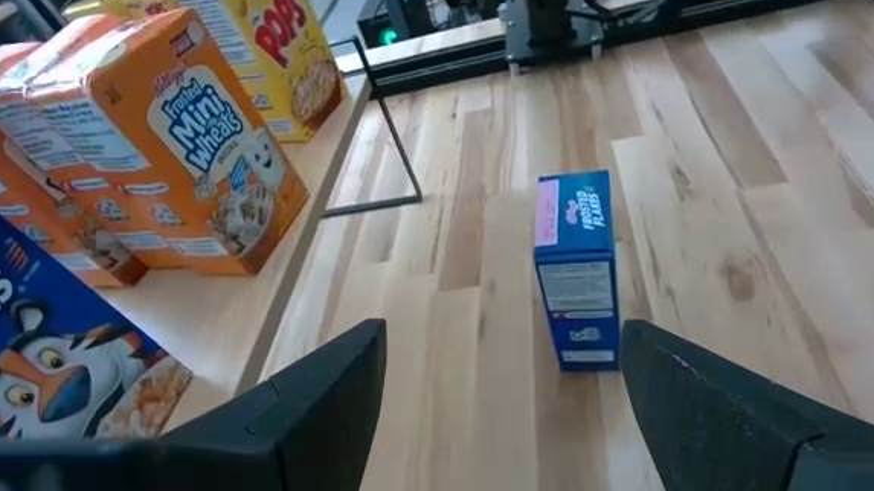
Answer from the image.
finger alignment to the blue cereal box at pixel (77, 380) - left: 0.16m, down: 0.05m
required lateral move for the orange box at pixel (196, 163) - left
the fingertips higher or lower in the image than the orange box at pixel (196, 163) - lower
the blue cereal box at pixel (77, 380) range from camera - 0.19m
